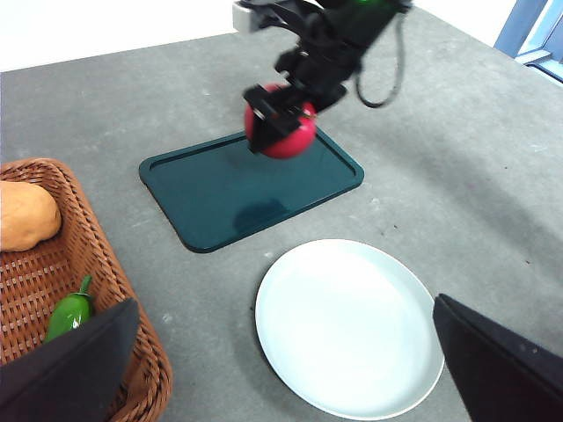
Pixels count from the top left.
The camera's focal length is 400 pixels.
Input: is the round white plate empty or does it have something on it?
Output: empty
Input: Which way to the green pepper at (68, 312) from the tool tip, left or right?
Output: Left, I think.
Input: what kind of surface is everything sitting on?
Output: a flat gray tabletop
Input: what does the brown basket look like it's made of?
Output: woven wicker or rattan-like material
